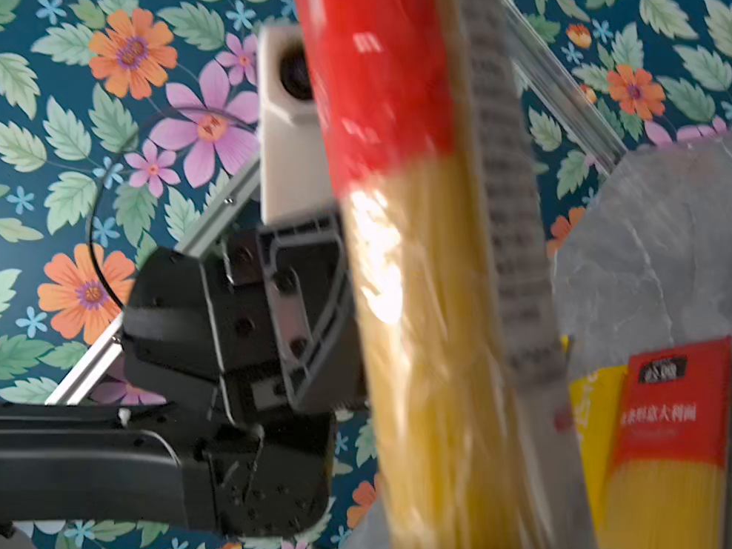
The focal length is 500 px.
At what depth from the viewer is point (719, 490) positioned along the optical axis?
0.294m

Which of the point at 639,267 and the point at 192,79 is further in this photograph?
the point at 192,79

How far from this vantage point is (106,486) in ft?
0.936

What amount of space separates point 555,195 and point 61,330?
2.374ft

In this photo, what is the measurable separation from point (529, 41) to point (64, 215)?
0.663 metres

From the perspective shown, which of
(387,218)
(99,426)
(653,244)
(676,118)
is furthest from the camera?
(676,118)

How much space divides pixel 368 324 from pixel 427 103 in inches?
1.44

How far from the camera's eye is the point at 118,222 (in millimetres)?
671

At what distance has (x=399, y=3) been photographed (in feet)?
0.278

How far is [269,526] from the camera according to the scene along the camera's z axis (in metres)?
0.279

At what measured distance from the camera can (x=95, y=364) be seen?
649 millimetres

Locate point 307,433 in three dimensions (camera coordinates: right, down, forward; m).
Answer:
(-0.030, 0.083, 0.275)

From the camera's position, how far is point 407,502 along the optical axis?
3.35 inches

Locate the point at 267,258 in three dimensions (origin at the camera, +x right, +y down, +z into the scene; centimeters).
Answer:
(-3.4, -0.5, 18.3)

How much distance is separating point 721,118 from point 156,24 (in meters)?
0.703

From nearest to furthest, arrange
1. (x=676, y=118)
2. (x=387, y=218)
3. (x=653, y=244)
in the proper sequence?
(x=387, y=218) → (x=653, y=244) → (x=676, y=118)

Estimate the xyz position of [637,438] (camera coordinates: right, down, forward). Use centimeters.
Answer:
(20.8, 11.7, 35.7)

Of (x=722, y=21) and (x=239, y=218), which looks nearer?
(x=722, y=21)

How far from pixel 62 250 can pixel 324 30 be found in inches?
26.74

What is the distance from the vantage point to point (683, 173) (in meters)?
0.565

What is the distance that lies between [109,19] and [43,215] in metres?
0.240

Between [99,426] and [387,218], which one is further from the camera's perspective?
[99,426]

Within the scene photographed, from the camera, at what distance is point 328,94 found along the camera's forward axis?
0.091 m
